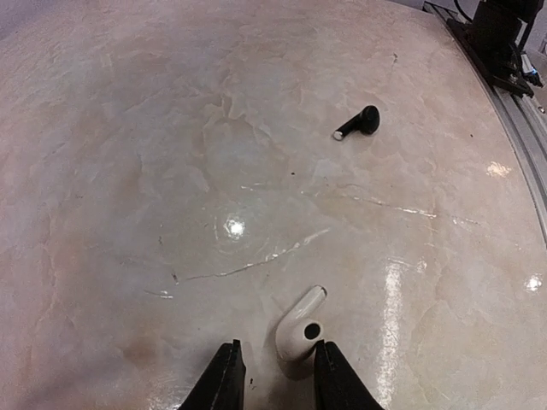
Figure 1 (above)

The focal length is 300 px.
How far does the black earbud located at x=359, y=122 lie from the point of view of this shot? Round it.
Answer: approx. 17 cm
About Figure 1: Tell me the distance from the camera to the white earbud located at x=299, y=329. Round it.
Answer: approx. 10 cm
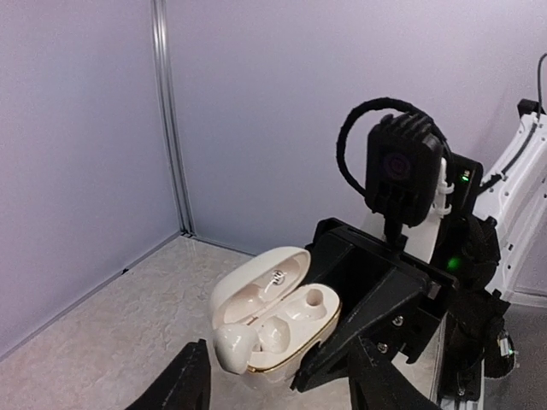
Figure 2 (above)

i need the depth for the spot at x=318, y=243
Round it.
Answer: approx. 17 cm
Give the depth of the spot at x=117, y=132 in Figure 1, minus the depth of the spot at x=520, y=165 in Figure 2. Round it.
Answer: -8 cm
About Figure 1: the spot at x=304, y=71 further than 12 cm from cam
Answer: yes
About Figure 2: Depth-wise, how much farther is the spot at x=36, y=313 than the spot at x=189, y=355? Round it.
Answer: approx. 42 cm
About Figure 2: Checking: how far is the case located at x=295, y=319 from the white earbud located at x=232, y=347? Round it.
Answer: approx. 3 cm
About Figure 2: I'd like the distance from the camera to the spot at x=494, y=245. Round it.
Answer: approx. 22 cm
